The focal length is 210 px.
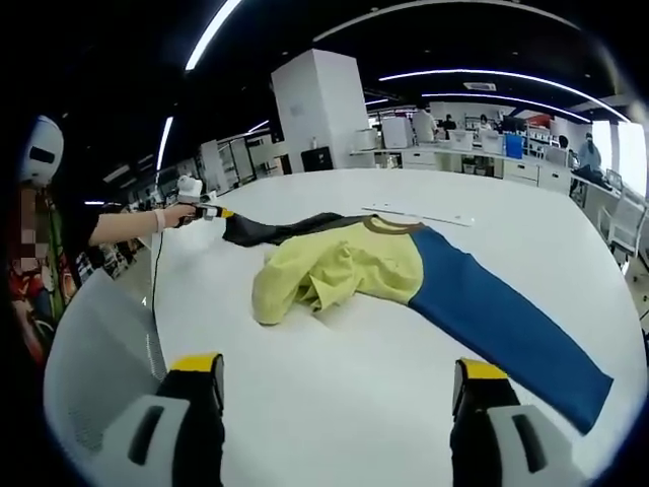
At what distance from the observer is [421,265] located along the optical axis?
312mm

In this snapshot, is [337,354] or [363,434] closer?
[363,434]

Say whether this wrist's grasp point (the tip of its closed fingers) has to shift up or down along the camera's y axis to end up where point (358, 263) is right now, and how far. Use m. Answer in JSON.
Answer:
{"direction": "up", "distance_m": 0.050}

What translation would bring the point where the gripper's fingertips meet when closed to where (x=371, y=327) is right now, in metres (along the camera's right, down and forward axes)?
(0.031, 0.024, 0.113)

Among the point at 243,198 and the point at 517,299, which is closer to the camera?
the point at 517,299

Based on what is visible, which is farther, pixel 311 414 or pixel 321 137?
pixel 321 137

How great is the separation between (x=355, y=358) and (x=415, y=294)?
4.53 inches

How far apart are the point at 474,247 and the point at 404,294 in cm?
19.0

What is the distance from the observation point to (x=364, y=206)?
59.7 centimetres

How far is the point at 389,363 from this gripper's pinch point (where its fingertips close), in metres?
0.093

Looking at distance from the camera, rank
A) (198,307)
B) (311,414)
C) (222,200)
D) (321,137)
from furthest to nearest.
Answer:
(321,137) > (222,200) > (198,307) > (311,414)

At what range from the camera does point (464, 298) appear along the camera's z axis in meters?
0.237

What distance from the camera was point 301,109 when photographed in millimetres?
2561

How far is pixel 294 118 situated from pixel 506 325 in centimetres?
348.3

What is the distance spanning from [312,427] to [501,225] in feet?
1.682

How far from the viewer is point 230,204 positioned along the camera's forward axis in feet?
3.655

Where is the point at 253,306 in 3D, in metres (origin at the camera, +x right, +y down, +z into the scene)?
(-0.123, 0.071, 0.298)

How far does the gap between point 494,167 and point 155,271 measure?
17.295ft

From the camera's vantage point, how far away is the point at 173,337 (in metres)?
0.268

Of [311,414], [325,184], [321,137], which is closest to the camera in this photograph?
[311,414]

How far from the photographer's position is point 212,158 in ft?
15.709

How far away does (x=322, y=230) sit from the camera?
49.4 centimetres

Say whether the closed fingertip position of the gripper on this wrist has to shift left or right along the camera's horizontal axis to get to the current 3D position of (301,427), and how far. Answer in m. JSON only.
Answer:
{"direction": "left", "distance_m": 0.042}

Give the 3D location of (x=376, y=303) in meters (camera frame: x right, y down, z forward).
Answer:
(0.054, 0.058, 0.272)

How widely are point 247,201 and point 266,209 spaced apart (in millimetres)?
332

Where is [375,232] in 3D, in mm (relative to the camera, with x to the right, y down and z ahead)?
(83, -55, 434)

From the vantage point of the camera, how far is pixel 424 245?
35.8 centimetres
